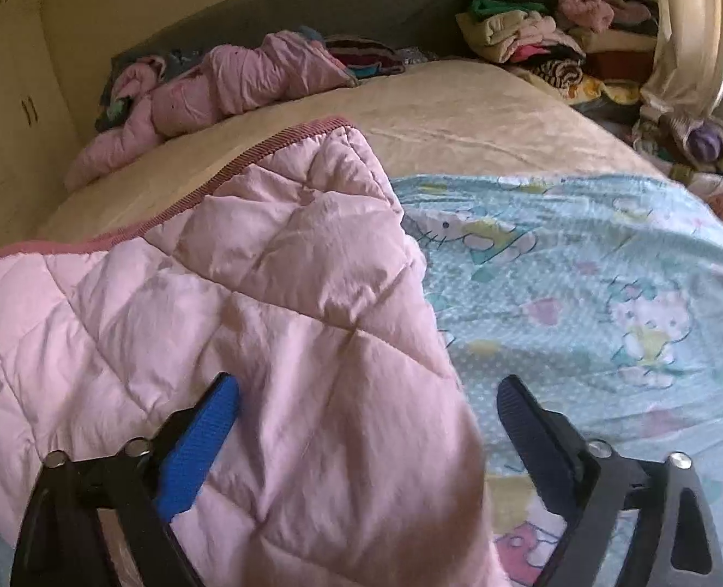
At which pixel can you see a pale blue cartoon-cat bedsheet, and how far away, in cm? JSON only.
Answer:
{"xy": [615, 300], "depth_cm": 20.0}

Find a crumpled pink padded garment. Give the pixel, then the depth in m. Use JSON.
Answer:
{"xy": [218, 82], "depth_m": 0.924}

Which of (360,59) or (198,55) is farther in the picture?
(198,55)

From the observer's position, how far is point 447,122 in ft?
1.78

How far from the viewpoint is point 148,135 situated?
1.05m

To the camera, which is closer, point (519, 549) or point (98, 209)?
point (519, 549)

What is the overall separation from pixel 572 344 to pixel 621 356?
0.127 ft

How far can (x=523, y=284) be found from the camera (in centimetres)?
23.4

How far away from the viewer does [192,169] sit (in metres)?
0.65

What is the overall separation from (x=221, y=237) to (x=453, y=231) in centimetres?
20.3

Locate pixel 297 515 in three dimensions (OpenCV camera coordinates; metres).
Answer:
(-0.021, 0.071, 0.089)

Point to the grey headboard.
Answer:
[315, 0]

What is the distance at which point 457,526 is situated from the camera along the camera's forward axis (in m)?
0.08

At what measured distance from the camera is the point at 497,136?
0.47 metres

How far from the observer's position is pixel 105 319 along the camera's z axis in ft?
0.50

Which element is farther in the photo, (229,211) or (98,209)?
(98,209)

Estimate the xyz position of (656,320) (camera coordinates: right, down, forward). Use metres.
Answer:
(0.221, 0.022, 0.178)

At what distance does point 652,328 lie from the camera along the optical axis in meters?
0.17

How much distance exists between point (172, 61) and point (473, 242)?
5.367 ft

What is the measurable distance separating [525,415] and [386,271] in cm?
7.5
